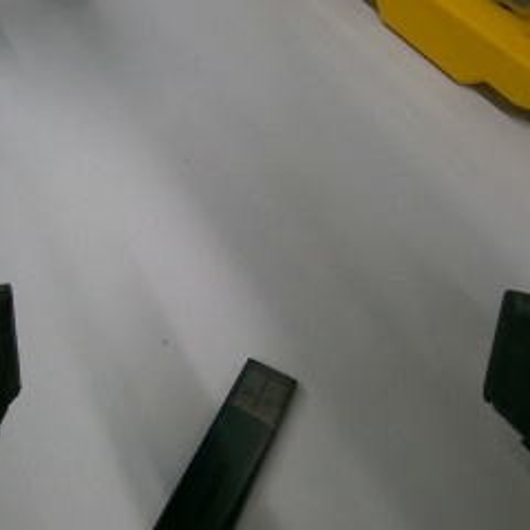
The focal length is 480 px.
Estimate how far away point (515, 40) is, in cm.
16.9
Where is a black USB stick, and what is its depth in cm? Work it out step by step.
Pixel: (215, 486)
Opposite edges: (203, 442), (257, 472)
Size in the image = √((257 − 203)² + (472 − 442)²) = 62 px
True size ≈ 1.6 cm
Depth = focal length × true size / size in the image = 480 × 1.6 / 62 = 12.4 cm
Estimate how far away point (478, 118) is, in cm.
18.5
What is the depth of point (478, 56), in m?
0.179
